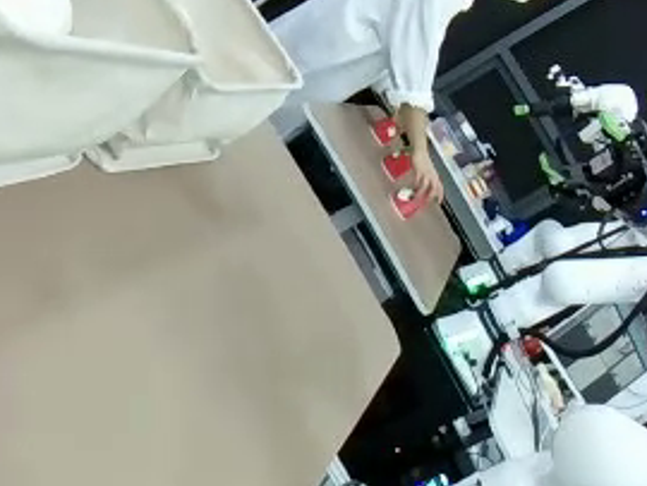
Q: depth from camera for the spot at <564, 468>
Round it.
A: approximately 97 cm
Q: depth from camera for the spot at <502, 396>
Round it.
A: approximately 237 cm
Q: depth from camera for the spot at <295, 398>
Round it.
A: approximately 78 cm
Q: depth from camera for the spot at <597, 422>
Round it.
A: approximately 97 cm
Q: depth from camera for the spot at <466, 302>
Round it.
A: approximately 239 cm
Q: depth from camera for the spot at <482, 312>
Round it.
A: approximately 229 cm
